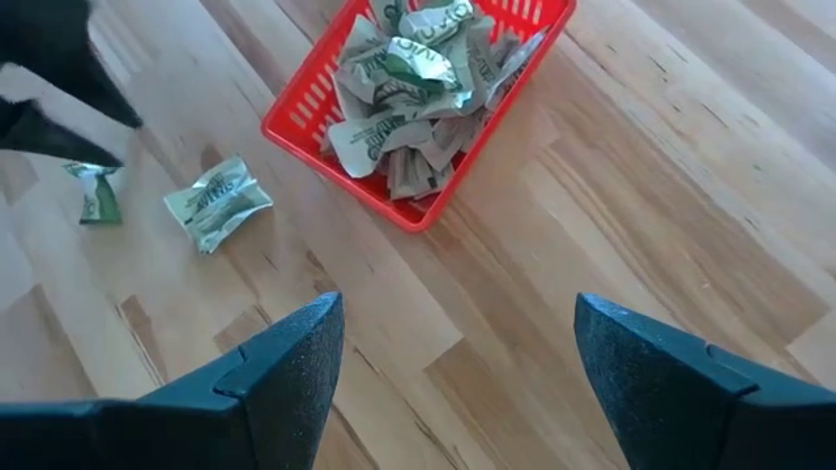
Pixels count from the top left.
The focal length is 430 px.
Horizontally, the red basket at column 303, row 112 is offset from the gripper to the left.
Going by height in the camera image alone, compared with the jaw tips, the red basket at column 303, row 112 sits higher.
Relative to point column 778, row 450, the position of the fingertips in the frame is higher.
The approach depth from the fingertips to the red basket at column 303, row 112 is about 17 cm.
